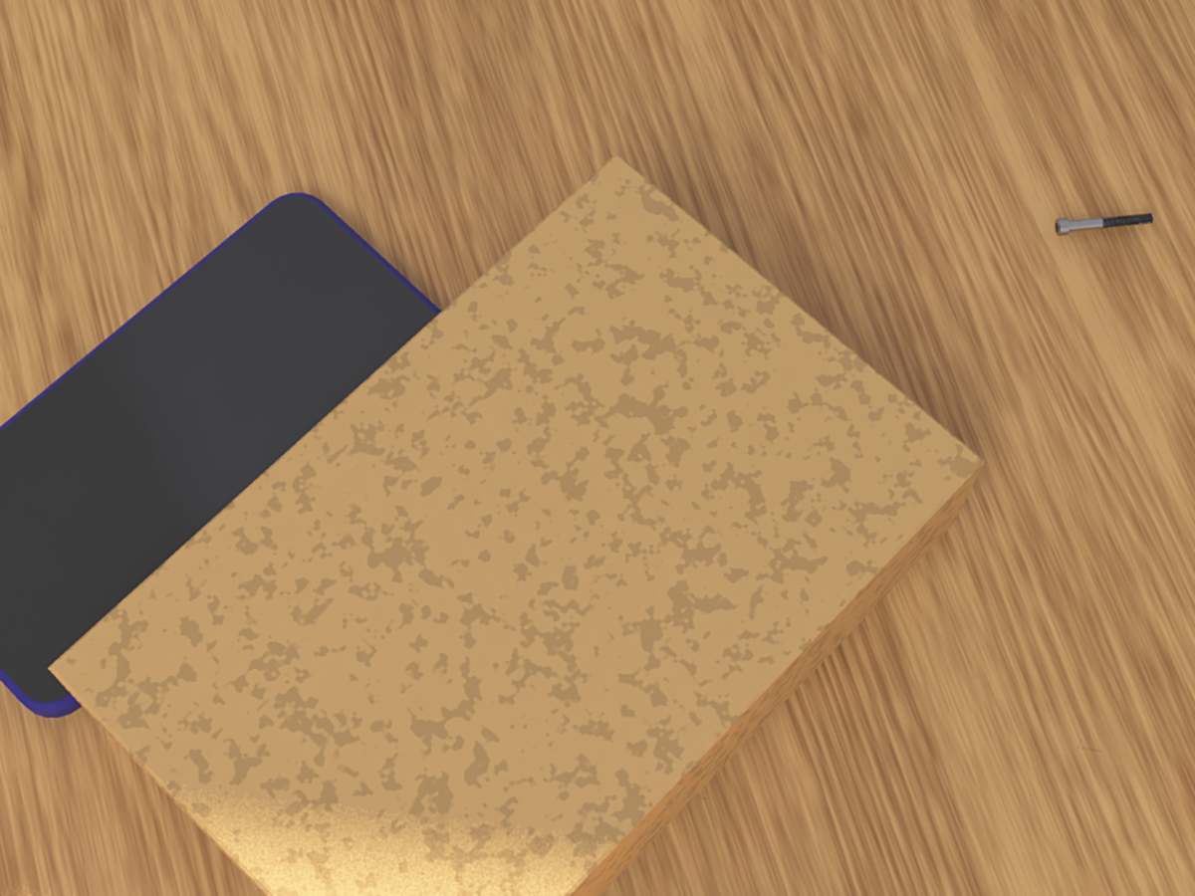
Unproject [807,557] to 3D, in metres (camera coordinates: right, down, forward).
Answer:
(0.047, 0.024, 0.444)

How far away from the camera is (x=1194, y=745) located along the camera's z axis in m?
0.474

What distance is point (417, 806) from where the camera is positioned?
42.2 centimetres

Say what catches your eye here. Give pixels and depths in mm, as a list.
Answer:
- phone (181, 421): 495 mm
- box (527, 572): 442 mm

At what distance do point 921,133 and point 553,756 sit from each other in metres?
0.212

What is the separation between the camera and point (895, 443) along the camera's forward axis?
455 millimetres

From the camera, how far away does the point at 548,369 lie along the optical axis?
461 mm

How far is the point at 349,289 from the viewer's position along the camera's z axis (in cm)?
51.0

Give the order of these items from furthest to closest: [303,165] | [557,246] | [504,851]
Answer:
[303,165] → [557,246] → [504,851]

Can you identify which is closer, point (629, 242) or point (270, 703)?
point (270, 703)

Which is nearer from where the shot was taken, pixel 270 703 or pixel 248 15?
pixel 270 703

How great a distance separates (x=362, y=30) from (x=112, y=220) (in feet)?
0.288

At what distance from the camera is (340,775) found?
0.425 metres

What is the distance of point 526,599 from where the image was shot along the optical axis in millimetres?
440

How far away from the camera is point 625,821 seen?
42.1 cm

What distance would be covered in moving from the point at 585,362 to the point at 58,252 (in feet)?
0.509

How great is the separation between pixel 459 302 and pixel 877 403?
10.1 centimetres

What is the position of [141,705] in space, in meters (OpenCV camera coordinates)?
(-0.099, 0.056, 0.430)
